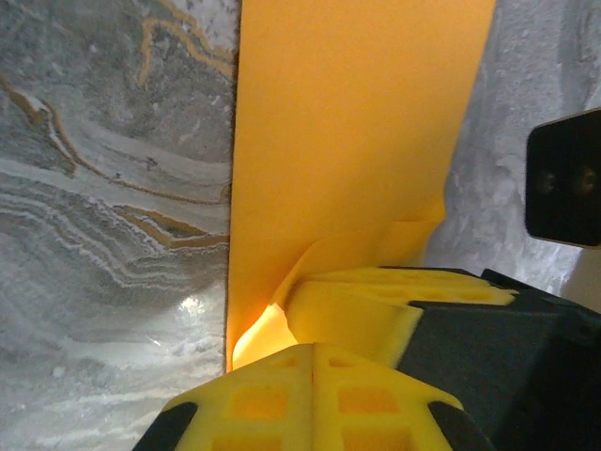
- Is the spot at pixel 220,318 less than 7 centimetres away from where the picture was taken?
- No
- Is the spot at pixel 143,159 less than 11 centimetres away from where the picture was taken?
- Yes
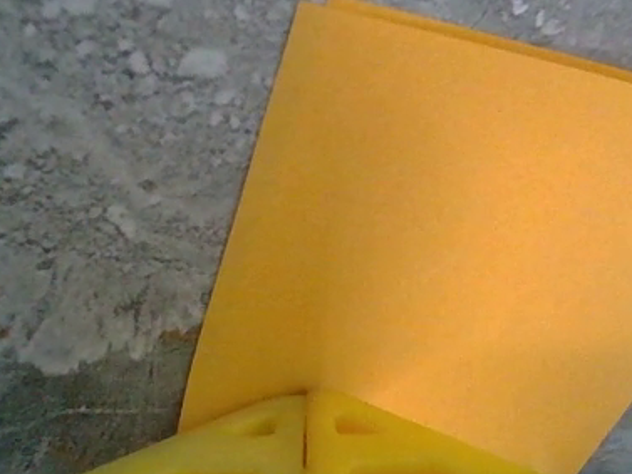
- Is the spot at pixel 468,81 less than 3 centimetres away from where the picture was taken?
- No
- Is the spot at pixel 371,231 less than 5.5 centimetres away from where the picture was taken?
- No
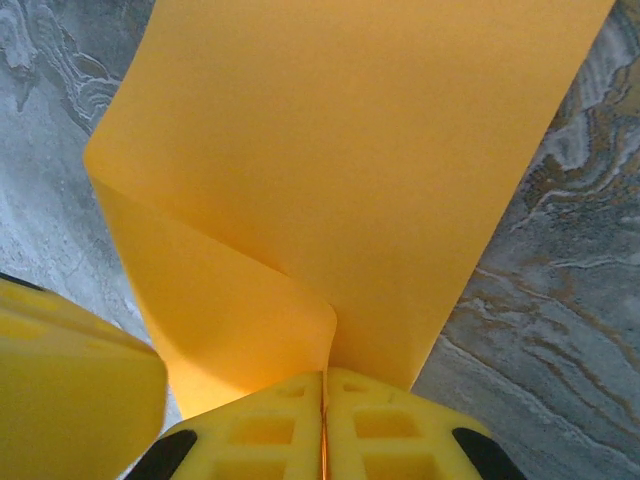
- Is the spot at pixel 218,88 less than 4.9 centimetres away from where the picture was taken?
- No
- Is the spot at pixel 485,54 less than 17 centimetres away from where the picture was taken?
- Yes
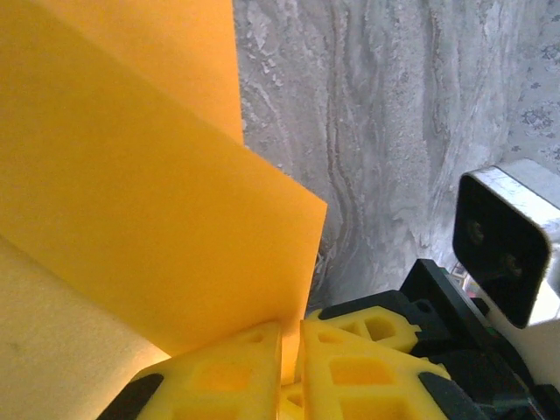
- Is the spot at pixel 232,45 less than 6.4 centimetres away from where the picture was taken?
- No
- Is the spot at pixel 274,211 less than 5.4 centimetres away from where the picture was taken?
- No
